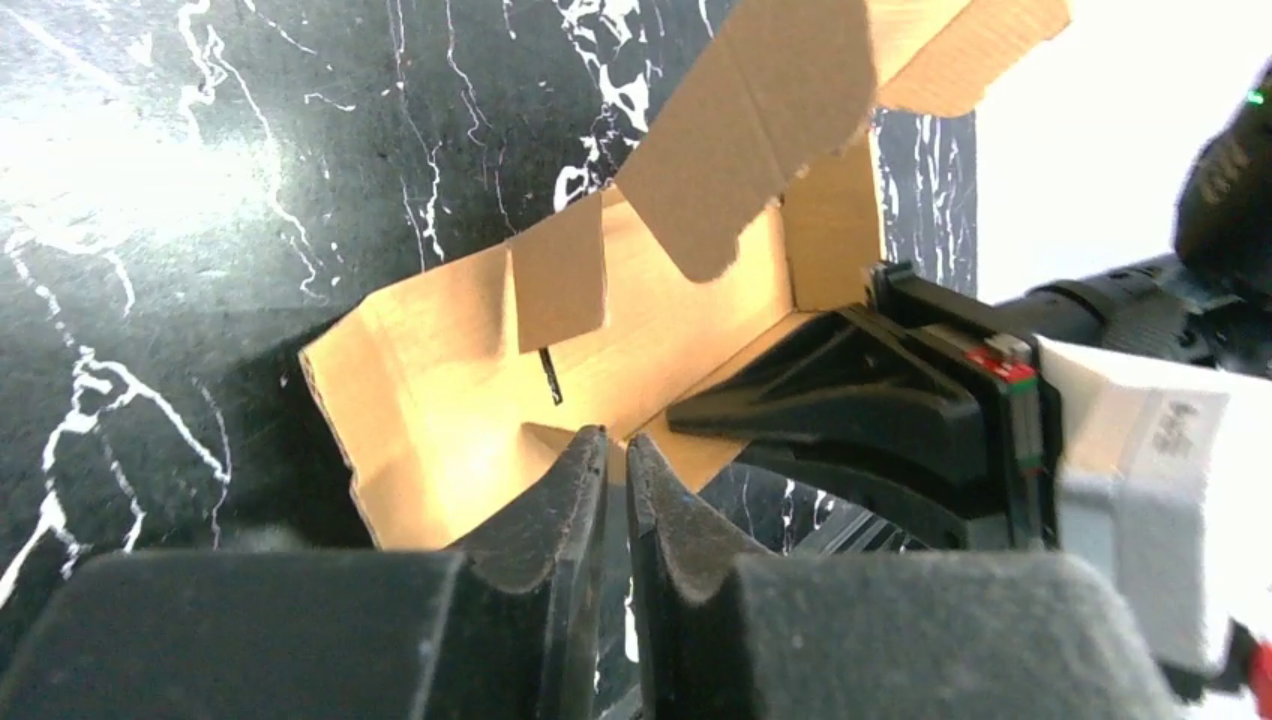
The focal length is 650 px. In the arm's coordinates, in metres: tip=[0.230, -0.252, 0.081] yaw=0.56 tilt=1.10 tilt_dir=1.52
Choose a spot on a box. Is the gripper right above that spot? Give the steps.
Box: at (656, 284)
Going straight down, the gripper lands at: (438, 414)
Offset right in the picture ~ 0.102 m
Offset up in the picture ~ 0.044 m
Picture right, in the arm's axes = (cos(yaw), sin(yaw)) = (cos(0.56), sin(0.56)) = (0.847, 0.531)
Picture up, in the arm's axes = (-sin(yaw), cos(yaw)) = (-0.531, 0.847)
Move = offset right * picture right + offset up * picture up = 0.102 * (0.847, 0.531) + 0.044 * (-0.531, 0.847) = (0.063, 0.091) m
Goal = tip + move = (0.230, -0.252) + (0.063, 0.091) = (0.293, -0.161) m
Length of the move = sqrt(0.063**2 + 0.091**2) = 0.111 m
Lined up (within 0.02 m)? 0.111 >= 0.02, so no
